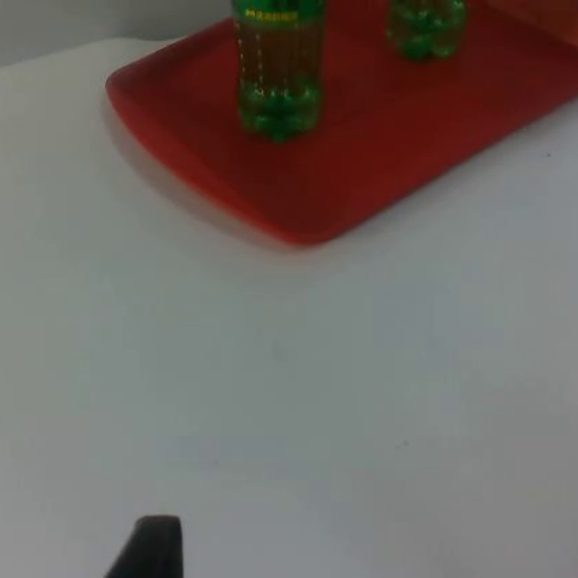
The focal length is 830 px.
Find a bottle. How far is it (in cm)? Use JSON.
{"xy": [278, 33], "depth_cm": 56.4}
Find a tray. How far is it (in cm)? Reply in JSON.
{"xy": [404, 122], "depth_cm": 63.7}
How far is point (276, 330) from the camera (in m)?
0.52
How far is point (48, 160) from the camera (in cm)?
64.4
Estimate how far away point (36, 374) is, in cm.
50.7
